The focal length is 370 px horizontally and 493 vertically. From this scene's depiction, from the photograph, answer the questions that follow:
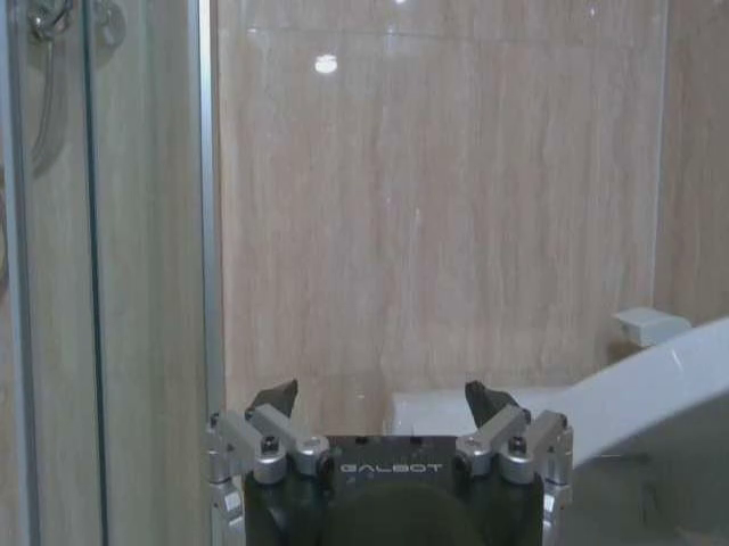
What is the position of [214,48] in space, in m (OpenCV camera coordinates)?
(-0.348, -0.387, 0.817)

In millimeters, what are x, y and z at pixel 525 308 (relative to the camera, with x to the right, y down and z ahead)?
(383, 54, 911)

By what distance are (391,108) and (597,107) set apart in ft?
1.667

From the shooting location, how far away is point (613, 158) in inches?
35.69

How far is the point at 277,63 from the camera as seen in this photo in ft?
2.838

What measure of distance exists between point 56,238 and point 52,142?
16.0 centimetres

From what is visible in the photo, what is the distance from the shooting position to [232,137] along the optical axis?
858mm

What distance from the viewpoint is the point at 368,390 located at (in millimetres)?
890

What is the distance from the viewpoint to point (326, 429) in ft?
2.913

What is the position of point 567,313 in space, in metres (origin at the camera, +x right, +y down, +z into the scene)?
(0.493, 0.063, 0.922)

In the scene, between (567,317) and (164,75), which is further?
(567,317)

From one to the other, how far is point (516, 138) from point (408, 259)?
0.342m

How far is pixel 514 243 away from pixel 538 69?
1.055 ft

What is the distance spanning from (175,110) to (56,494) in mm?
665

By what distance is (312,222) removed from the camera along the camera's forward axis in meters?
0.862

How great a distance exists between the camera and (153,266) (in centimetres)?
76.2

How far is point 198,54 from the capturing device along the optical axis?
79.0cm

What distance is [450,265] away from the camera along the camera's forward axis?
0.888 metres

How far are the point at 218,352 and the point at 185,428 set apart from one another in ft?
0.451

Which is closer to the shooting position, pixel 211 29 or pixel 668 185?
pixel 211 29
